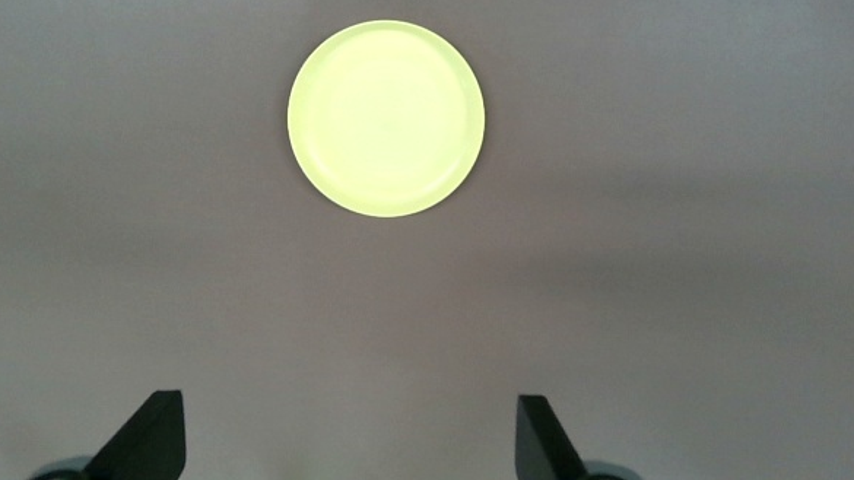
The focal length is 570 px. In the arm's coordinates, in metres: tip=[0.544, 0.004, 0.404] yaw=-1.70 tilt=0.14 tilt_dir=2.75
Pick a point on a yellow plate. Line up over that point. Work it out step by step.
Yellow plate: at (384, 120)
Going straight down, the gripper lands at: (393, 162)
Gap right in the picture ≈ -0.008 m
Gap up in the picture ≈ 0.040 m
Picture right, in the arm's axes = (cos(yaw), sin(yaw)) = (cos(-1.70), sin(-1.70)) = (-0.129, -0.992)
Picture up, in the arm's axes = (-sin(yaw), cos(yaw)) = (0.992, -0.129)
Move = gap right · picture right + gap up · picture up = -0.008 · (-0.129, -0.992) + 0.040 · (0.992, -0.129) = (0.041, 0.003) m
Goal = tip + move = (0.544, 0.004) + (0.041, 0.003) = (0.585, 0.007) m
Length of the move = √(0.041² + 0.003²) = 0.041 m
Lined up to begin with (within 0.02 m)? 0.041 ≥ 0.02, so no
